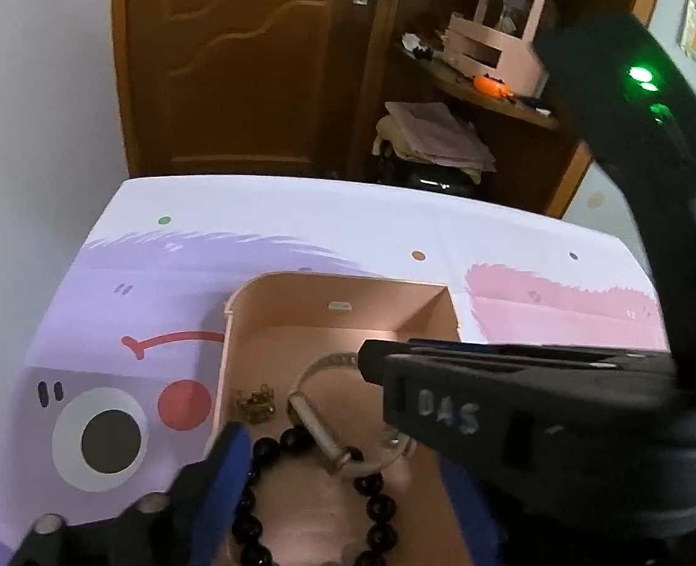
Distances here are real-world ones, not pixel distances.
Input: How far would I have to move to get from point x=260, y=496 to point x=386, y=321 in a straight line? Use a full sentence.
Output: Measured in 3D, the distance from point x=260, y=496 to point x=386, y=321 is 5.4 inches.
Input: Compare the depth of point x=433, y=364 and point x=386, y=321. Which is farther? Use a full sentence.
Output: Of point x=433, y=364 and point x=386, y=321, the more remote from the camera is point x=386, y=321.
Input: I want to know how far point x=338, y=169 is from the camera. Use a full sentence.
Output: Point x=338, y=169 sits 56.7 inches from the camera.
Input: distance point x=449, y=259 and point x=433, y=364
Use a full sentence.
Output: Measured in 3D, the distance from point x=449, y=259 to point x=433, y=364 is 10.9 inches.
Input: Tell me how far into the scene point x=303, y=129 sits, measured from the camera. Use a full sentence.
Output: The depth of point x=303, y=129 is 51.4 inches.
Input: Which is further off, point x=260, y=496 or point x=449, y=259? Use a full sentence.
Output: Of point x=260, y=496 and point x=449, y=259, the more remote from the camera is point x=449, y=259.
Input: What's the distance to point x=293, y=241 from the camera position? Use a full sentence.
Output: Point x=293, y=241 has a depth from the camera of 12.6 inches.
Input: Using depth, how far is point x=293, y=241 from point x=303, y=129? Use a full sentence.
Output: Point x=293, y=241 and point x=303, y=129 sit about 44.2 inches from each other.
